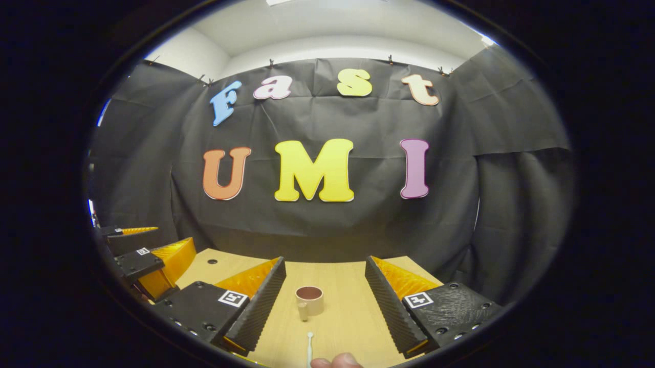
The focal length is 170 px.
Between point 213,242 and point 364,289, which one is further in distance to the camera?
point 213,242

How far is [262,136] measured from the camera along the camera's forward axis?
0.70 metres

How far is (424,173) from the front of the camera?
2.079 ft

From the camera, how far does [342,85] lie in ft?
2.15

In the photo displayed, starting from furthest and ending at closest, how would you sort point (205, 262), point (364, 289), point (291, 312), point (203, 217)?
1. point (203, 217)
2. point (205, 262)
3. point (364, 289)
4. point (291, 312)

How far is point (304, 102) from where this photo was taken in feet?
2.20

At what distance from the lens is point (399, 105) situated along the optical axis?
0.63 meters

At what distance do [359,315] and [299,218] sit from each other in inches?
19.09

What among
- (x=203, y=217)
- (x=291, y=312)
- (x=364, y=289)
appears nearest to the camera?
(x=291, y=312)

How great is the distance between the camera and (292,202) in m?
0.69

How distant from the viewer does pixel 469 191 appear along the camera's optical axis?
61.1cm

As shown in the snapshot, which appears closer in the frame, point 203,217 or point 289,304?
point 289,304

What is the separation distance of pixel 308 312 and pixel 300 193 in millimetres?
506

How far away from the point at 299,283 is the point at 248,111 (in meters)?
0.94

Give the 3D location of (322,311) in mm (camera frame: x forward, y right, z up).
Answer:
(389, -9, -367)

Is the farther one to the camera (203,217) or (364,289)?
(203,217)

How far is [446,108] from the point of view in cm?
58.6

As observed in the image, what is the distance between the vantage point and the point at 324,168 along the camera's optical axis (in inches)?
26.43

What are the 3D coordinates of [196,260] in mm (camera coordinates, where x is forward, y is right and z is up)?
(590, -636, -341)

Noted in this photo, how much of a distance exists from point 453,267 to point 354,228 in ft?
2.17

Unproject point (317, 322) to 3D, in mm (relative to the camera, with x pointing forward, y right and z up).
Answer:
(344, -23, -385)

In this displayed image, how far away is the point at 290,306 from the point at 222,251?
55.6 cm

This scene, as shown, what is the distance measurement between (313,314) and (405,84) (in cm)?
119.2
